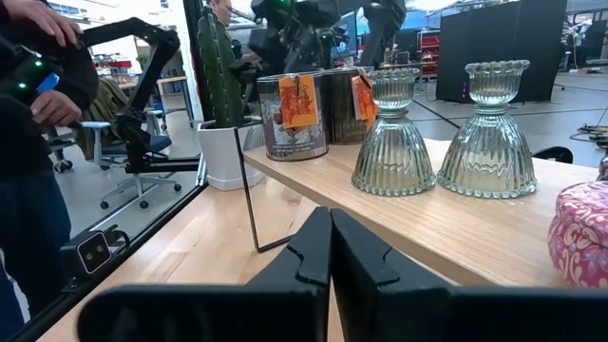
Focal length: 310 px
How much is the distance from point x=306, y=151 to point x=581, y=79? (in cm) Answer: About 732.4 centimeters apart.
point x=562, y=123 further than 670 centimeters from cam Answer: No
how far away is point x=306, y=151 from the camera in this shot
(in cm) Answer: The camera is 34.3 centimeters from point x=306, y=151.
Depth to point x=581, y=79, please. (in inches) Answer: It's about 215.2 inches away.
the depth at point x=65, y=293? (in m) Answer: I'd estimate 0.386 meters.
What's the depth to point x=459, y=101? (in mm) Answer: 5032 millimeters or so.
